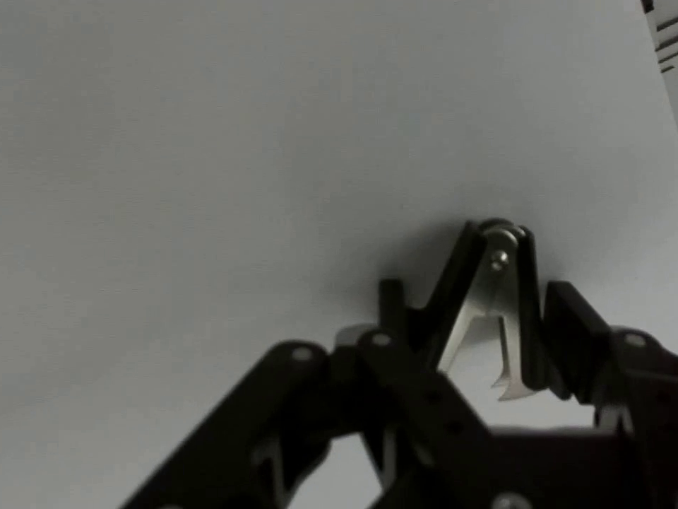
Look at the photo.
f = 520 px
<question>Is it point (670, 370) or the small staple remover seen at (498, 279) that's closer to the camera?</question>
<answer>Going with point (670, 370).</answer>
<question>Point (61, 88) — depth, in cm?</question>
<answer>14 cm or so.</answer>
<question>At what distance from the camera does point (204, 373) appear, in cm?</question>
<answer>I'd say 20 cm.</answer>
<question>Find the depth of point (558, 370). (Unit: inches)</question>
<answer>The camera is 6 in from point (558, 370).</answer>
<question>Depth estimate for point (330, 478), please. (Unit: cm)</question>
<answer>Somewhere near 23 cm.</answer>
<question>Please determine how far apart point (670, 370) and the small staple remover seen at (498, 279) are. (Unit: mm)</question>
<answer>My estimate is 53 mm.</answer>
